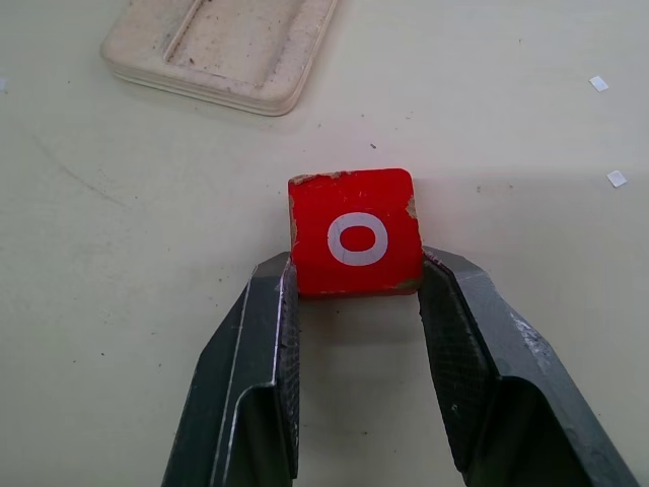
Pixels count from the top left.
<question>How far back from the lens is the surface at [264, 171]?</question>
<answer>121 mm</answer>
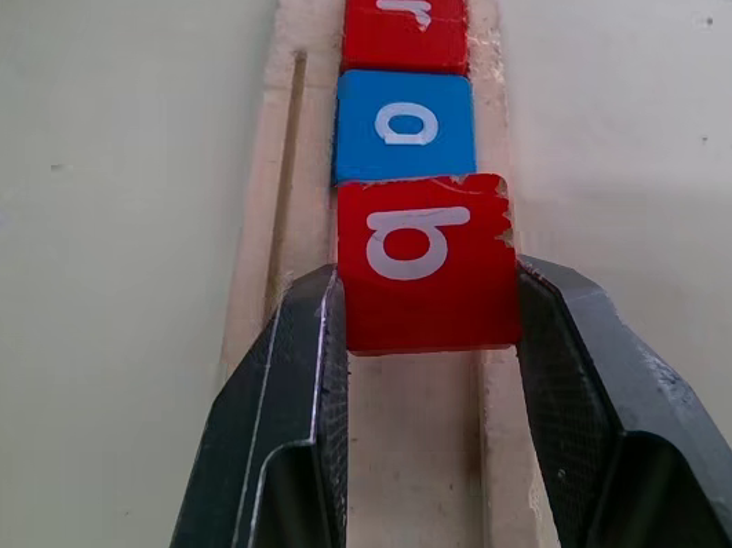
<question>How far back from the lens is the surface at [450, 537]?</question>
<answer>101 mm</answer>
